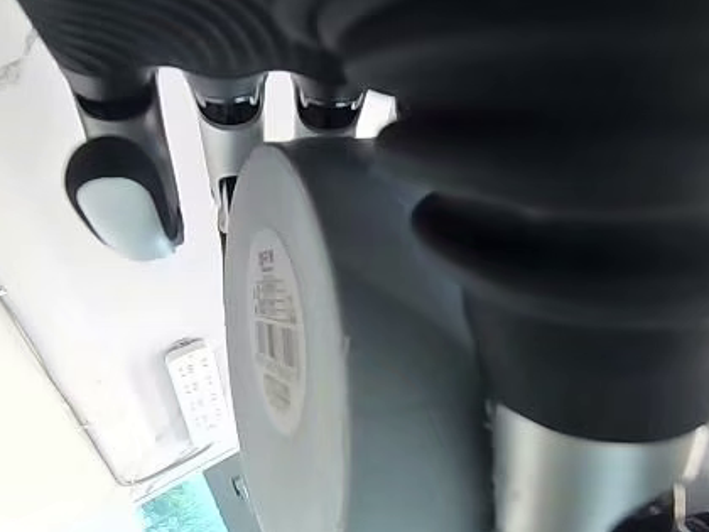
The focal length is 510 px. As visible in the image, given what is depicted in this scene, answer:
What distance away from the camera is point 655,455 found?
6.6cm

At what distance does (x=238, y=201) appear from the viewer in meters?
0.118

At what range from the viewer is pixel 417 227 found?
0.073 m

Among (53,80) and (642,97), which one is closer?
(642,97)

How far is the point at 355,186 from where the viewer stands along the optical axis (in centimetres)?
8.2

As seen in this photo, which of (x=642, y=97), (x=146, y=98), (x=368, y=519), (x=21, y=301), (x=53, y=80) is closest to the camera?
(x=642, y=97)

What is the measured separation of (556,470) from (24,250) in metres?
0.639

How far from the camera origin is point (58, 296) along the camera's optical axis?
2.003 feet

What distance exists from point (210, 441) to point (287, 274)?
0.906 meters

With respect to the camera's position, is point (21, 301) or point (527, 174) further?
point (21, 301)

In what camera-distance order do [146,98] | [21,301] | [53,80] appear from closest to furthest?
[146,98], [53,80], [21,301]

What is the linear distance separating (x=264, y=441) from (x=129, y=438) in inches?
31.91

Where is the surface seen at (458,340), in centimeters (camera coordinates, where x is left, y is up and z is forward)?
(-1.5, -1.1, 7.7)

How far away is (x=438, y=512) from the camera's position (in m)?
0.082

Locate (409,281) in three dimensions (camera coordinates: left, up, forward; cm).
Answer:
(-0.8, -0.2, 7.7)

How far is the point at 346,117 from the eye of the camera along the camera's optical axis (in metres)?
0.154

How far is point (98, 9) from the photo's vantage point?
69 millimetres

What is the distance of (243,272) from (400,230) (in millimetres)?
51

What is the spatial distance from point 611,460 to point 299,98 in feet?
0.410

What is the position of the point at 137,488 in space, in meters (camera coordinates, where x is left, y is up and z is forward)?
(0.373, -0.382, 0.855)

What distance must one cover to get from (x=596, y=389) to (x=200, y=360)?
2.534 ft

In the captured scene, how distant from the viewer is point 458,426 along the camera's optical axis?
0.258 ft

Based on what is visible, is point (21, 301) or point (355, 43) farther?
point (21, 301)
